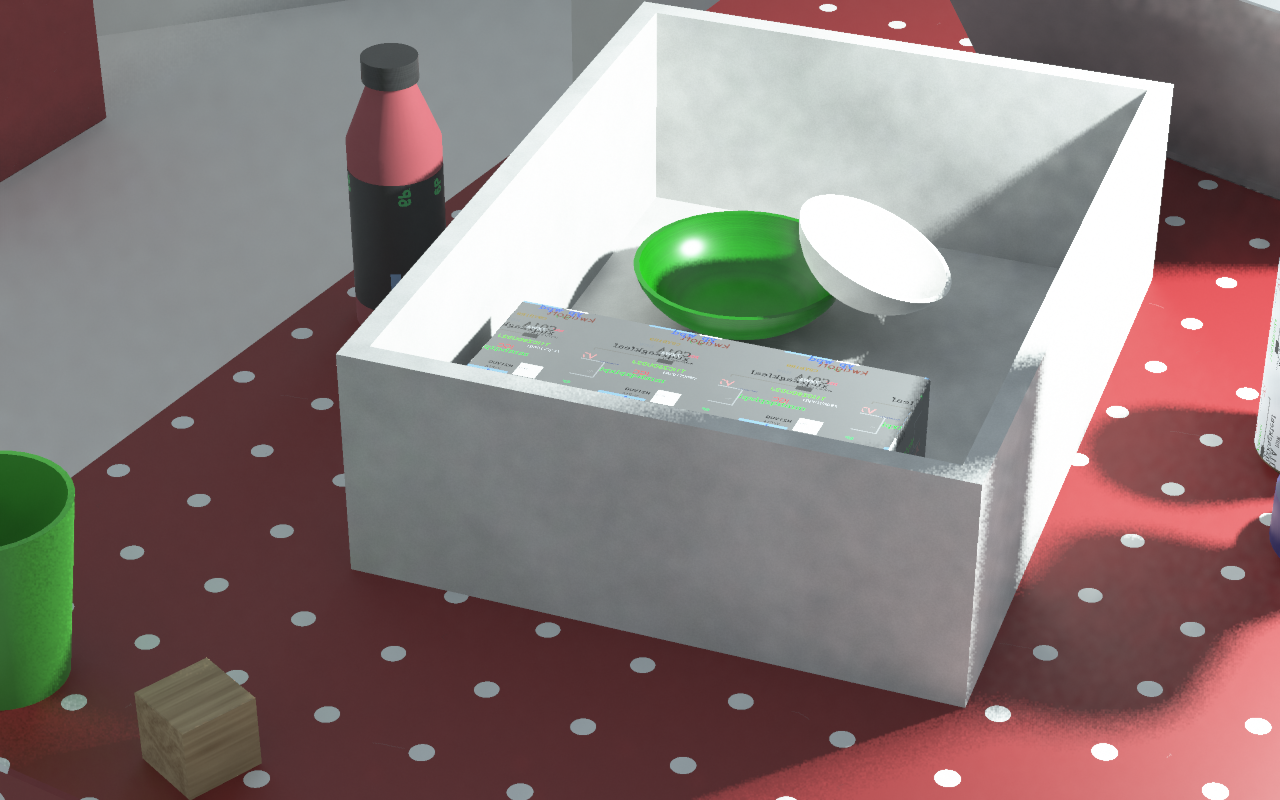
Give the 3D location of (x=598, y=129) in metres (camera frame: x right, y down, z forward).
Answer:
(-0.022, -0.146, 1.529)

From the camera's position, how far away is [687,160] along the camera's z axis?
162.8 centimetres

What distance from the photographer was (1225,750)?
4.049 ft

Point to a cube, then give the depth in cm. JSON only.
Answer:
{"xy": [198, 728], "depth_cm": 119.2}

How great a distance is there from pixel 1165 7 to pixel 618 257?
329mm

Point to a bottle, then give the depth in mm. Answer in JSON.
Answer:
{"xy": [392, 174], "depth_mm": 1470}

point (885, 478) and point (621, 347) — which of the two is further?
point (621, 347)

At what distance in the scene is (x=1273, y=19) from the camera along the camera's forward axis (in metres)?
1.47

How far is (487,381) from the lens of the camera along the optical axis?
1263 mm

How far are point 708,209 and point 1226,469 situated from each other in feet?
1.20

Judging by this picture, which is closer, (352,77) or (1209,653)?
(1209,653)

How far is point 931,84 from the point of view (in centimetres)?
154.7

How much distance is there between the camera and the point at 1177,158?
1.69 meters

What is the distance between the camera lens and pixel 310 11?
12.797 ft

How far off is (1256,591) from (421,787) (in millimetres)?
407

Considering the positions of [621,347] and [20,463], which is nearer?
[20,463]

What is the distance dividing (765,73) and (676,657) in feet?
1.38

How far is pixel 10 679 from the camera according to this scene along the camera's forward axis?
49.13 inches

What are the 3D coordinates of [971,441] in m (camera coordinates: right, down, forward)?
(0.167, 0.021, 1.432)
